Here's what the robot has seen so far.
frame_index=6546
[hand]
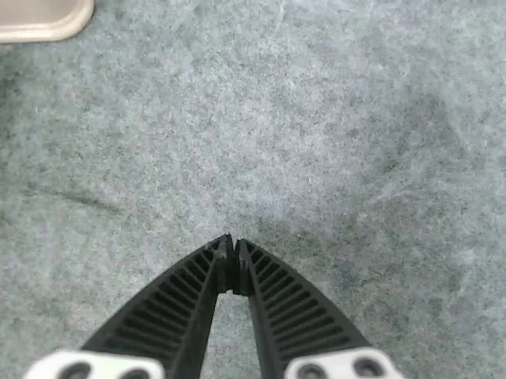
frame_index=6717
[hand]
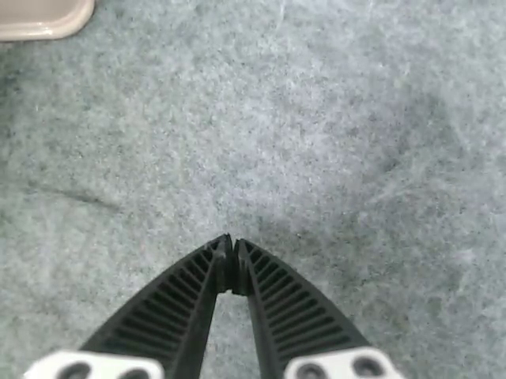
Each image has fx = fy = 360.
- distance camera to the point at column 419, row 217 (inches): 6.3
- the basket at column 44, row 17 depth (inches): 6.2
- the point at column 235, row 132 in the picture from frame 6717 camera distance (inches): 6.4
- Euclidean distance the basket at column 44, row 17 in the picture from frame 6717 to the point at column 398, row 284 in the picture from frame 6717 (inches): 7.7
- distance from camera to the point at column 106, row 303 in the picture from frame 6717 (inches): 5.7
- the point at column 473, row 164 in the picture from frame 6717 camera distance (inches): 6.5
